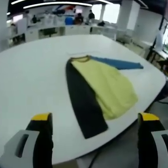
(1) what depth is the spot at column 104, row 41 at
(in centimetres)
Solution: About 95.2 cm.
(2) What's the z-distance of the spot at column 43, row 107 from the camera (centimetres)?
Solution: About 28.7 cm.
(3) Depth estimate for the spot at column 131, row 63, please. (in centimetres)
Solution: About 59.4 cm.
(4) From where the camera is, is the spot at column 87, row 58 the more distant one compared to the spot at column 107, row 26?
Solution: Nope.
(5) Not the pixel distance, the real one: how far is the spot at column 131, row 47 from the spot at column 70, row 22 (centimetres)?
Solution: About 306.9 cm.
